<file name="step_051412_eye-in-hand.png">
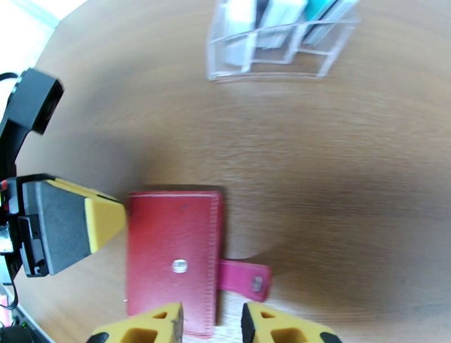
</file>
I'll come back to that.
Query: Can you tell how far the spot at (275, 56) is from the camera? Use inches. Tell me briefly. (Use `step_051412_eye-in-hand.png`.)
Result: Depth: 6.4 in.
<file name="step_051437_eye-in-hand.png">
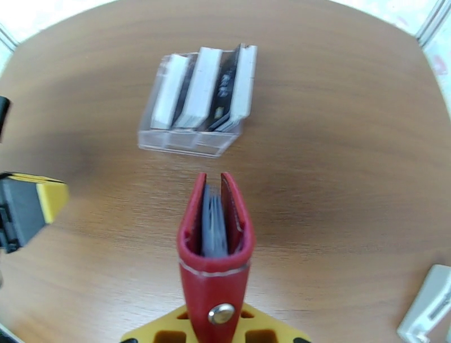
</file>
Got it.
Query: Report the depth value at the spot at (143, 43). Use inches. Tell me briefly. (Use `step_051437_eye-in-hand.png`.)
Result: Roughly 12.0 in.
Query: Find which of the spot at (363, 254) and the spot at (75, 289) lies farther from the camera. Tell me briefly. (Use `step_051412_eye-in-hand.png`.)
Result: Probably the spot at (75, 289).
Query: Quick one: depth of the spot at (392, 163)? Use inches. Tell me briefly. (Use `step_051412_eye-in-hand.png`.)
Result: Approximately 5.3 in.
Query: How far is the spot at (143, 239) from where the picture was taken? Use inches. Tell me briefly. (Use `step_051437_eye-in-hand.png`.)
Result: Depth: 9.8 in.
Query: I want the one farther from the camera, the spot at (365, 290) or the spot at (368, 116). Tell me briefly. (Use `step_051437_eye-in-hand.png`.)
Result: That would be the spot at (368, 116).
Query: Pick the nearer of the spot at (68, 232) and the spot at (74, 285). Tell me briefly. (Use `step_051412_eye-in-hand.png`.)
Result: The spot at (68, 232) is nearer the lens.
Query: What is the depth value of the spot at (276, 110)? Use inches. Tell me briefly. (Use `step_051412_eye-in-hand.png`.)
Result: Approximately 6.6 in.
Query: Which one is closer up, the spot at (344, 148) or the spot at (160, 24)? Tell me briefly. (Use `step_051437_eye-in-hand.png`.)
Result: The spot at (344, 148) sits closer.
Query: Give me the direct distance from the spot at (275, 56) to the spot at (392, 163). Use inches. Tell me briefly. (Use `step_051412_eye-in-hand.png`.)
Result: They're about 4.7 in apart.
